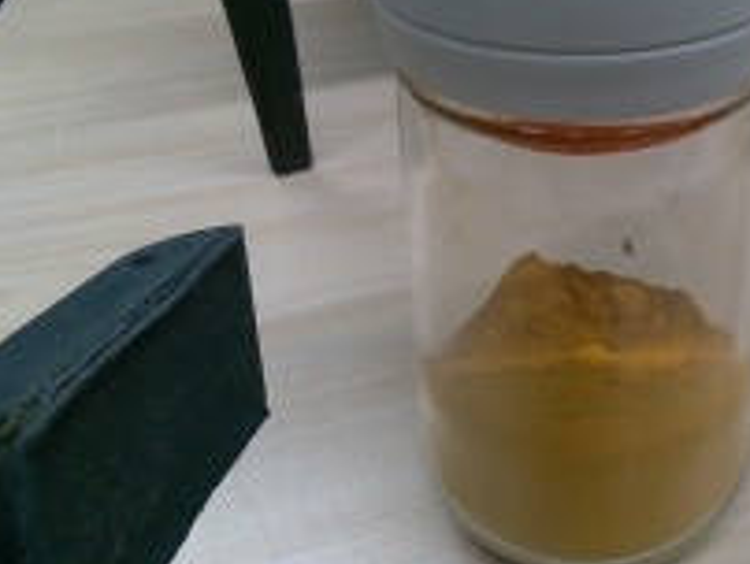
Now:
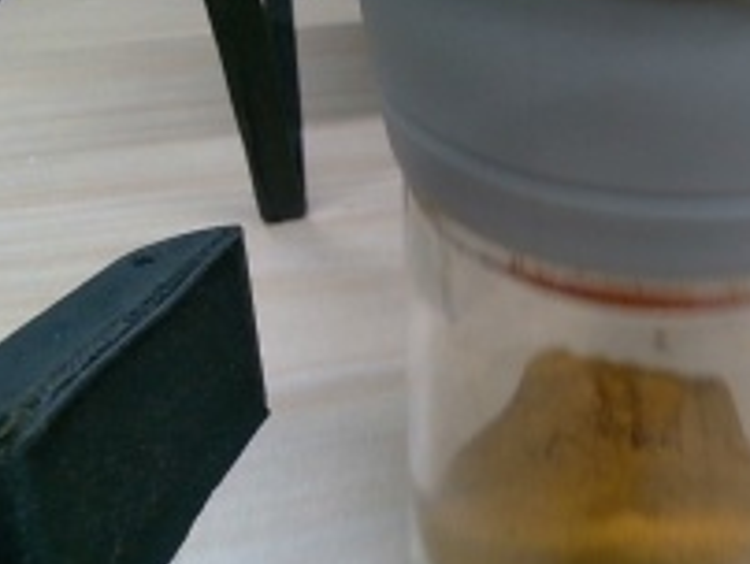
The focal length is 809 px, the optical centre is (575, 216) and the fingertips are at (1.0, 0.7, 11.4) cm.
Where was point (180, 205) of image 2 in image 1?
[196, 164]
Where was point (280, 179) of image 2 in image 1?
[287, 135]
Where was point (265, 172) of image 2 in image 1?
[274, 126]
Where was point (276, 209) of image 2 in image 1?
[285, 162]
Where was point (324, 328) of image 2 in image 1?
[336, 259]
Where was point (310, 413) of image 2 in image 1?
[327, 328]
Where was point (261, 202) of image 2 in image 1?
[271, 156]
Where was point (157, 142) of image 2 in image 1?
[172, 110]
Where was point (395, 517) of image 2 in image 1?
[405, 405]
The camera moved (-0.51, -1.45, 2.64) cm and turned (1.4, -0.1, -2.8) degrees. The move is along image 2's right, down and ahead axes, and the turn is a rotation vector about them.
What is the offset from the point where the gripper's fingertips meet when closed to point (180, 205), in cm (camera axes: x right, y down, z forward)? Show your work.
In image 1: (196, 164)
Lens distortion: small
Without the rotation = (196, 164) rotated by (-1.4, 0.1, 2.8) degrees = (201, 165)
Disparity in y = 165 − 205 = -40 px
Pixels from centre = 165 − 216 = -51 px
Depth = (focal length × move down − pixels from centre × move ahead) / disparity = (809 × (-1.45) − (-51) × 2.64) / (-40) = (-1173.05 − (-134.64)) / (-40) = -1038.41 / (-40) = 26.0 cm
Right of the camera = (x − centre x) × depth / focal length = (180 − 575) × 26.0 / 809 = -12.7 cm
Down from the camera = (y − centre y) × depth / focal length = (205 − 216) × 26.0 / 809 = -0.4 cm
From the fingertips = (right, down, depth) − fingertips = (-12.7, -0.4, 26.0) − (1.0, 0.7, 11.4) = (-13.7, -1.1, 14.6) cm
Would closing now pinch that exact spot? no
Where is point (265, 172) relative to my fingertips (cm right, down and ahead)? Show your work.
In image 1: (274, 126)
Lens distortion: small
Without the rotation = (274, 126) rotated by (-1.4, 0.1, 2.8) degrees = (281, 132)
Disparity in y = 132 − 172 = -40 px
Pixels from centre = 132 − 216 = -84 px
Depth = (focal length × move down − pixels from centre × move ahead) / disparity = (809 × (-1.45) − (-84) × 2.64) / (-40) = (-1173.05 − (-221.76)) / (-40) = -951.29 / (-40) = 23.8 cm
Right of the camera = (x − centre x) × depth / focal length = (265 − 575) × 23.8 / 809 = -9.1 cm
Down from the camera = (y − centre y) × depth / focal length = (172 − 216) × 23.8 / 809 = -1.3 cm
From the fingertips = (right, down, depth) − fingertips = (-9.1, -1.3, 23.8) − (1.0, 0.7, 11.4) = (-10.1, -2.0, 12.4) cm
Would closing now pinch that exact spot? no
